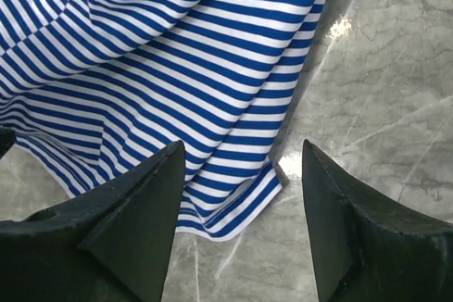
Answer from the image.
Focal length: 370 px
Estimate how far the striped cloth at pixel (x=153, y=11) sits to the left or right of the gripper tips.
Probably 0.063 m to the left.
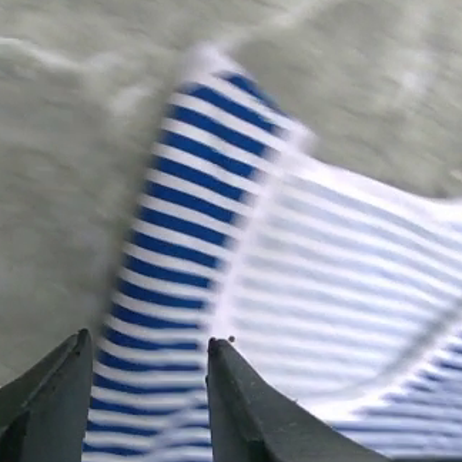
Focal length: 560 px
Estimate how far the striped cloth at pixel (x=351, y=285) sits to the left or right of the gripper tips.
Probably 0.093 m to the right.
